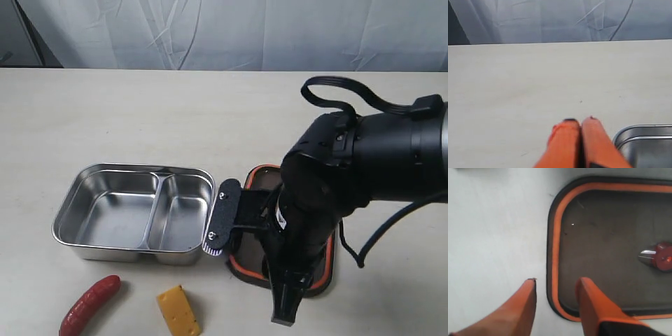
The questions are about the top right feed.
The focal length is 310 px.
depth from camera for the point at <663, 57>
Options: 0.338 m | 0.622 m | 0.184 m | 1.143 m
0.622 m
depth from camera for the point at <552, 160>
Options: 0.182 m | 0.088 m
0.088 m
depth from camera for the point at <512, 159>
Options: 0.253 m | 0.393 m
0.393 m
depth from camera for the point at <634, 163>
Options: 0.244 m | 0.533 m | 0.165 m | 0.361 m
0.361 m
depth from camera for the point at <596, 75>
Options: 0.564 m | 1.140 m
0.564 m
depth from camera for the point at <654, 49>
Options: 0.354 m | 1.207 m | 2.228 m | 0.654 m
0.654 m
